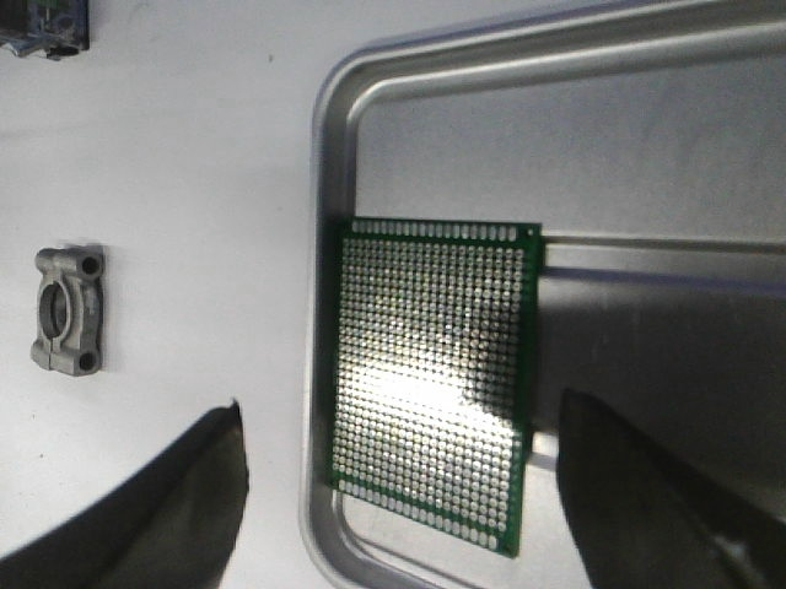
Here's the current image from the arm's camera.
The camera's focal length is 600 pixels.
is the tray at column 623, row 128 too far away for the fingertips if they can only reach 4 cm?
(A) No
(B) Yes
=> (B)
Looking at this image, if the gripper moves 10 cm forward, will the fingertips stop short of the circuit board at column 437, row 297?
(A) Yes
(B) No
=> (B)
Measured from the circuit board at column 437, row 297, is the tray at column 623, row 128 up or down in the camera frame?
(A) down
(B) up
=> (B)
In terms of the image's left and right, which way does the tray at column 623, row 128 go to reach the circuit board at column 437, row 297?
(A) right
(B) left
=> (B)
